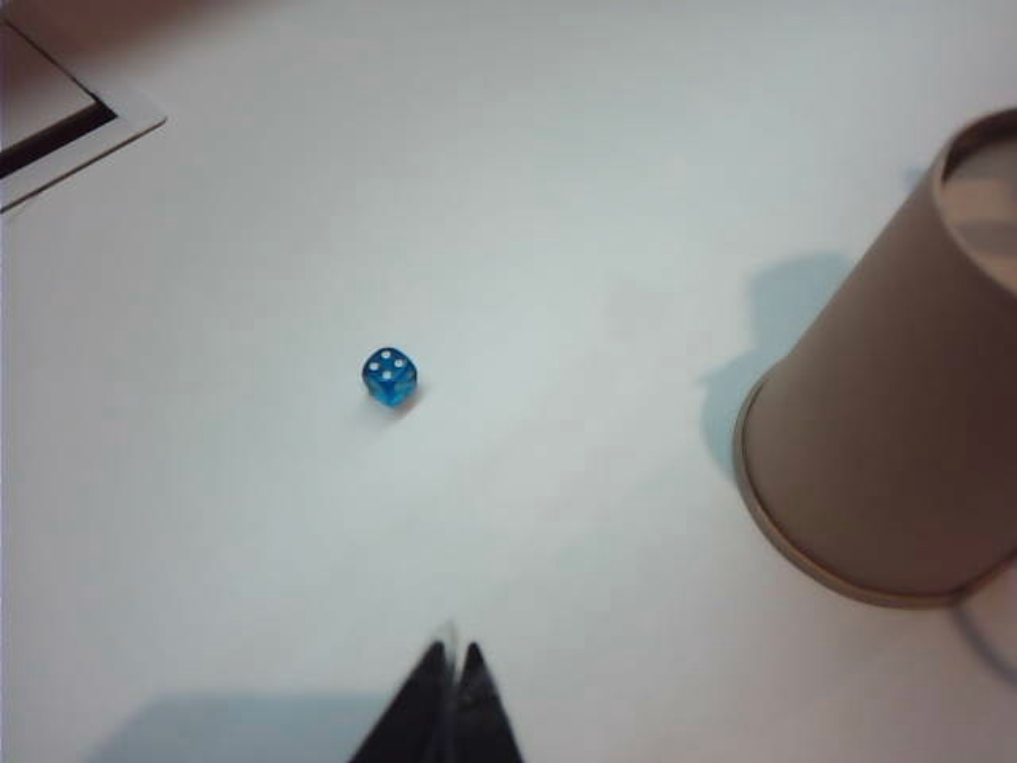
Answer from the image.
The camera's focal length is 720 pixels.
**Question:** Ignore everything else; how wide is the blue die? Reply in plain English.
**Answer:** The blue die is roughly 0.015m across.

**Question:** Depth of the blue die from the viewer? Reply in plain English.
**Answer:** From the viewpoint of this photo, the blue die is 0.199m away.

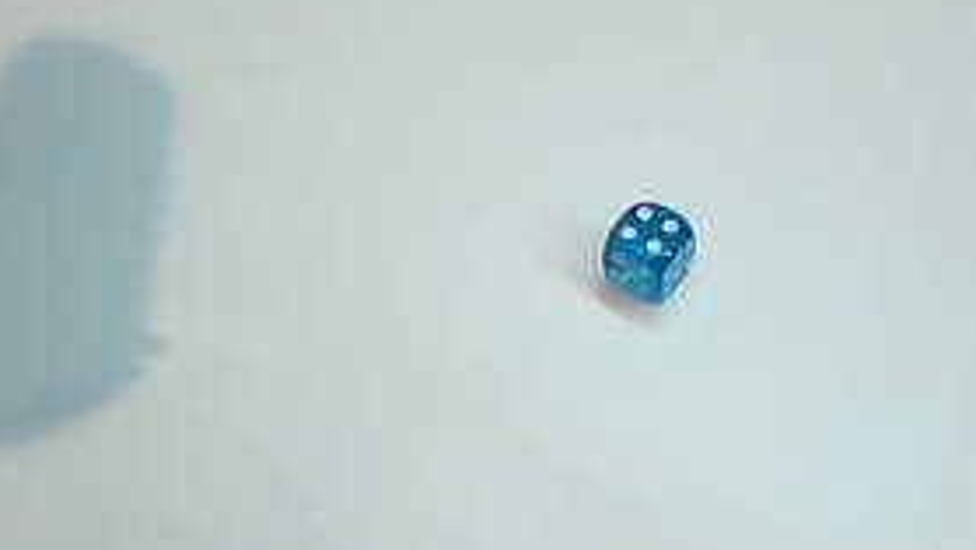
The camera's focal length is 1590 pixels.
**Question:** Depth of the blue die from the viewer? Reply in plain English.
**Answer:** From the viewpoint of this photo, the blue die is 0.254m away.

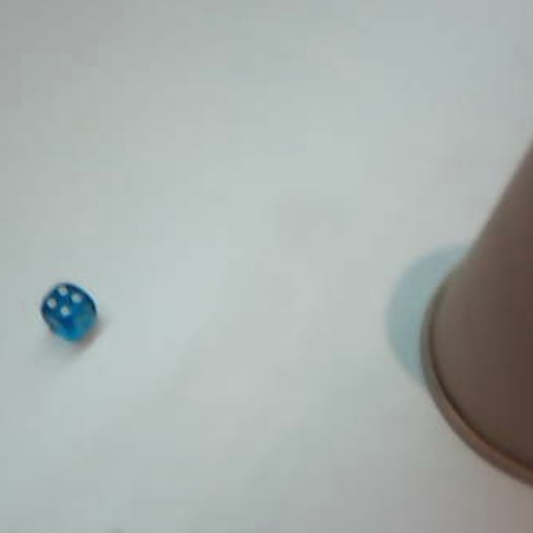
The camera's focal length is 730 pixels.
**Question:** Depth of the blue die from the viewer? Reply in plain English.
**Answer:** From the viewpoint of this photo, the blue die is 0.203m away.

